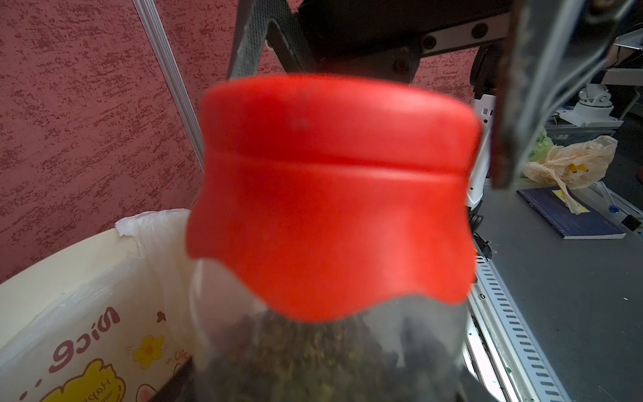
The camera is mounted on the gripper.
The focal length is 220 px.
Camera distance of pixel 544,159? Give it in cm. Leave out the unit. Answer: 69.3
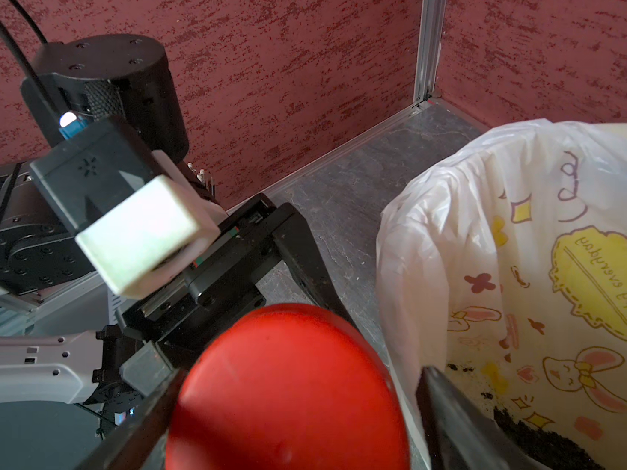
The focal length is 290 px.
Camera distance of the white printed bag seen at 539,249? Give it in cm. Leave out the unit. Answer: 24.5
